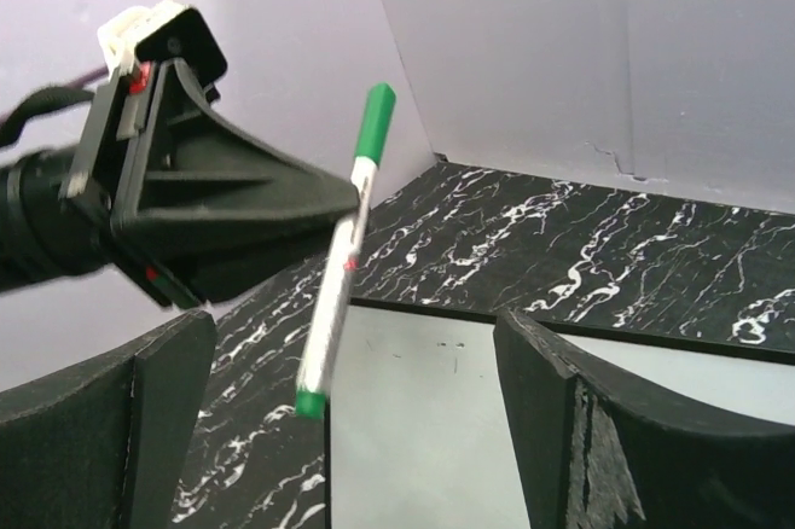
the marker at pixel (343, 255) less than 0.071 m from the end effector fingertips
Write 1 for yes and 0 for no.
1
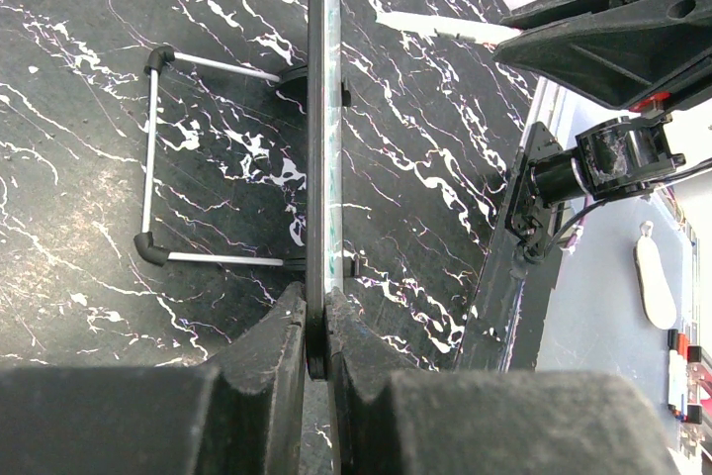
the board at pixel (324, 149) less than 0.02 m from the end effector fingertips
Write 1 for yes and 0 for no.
0
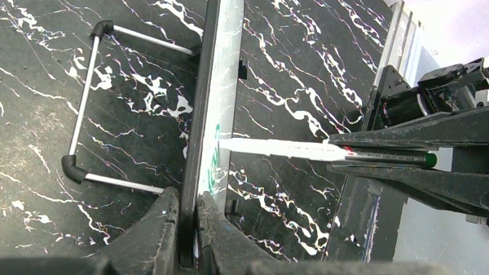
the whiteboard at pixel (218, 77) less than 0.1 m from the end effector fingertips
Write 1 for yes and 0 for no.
1
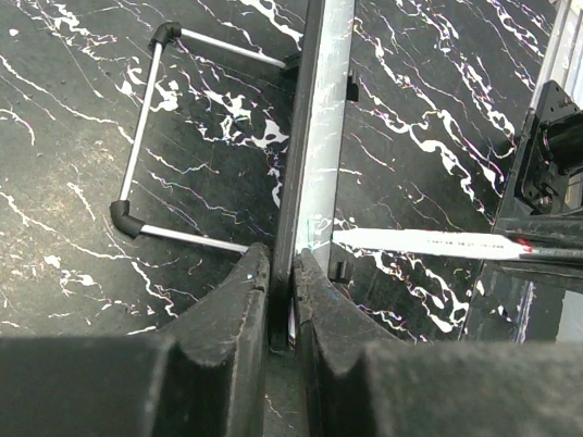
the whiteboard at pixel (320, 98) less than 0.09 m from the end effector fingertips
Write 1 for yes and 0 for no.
1
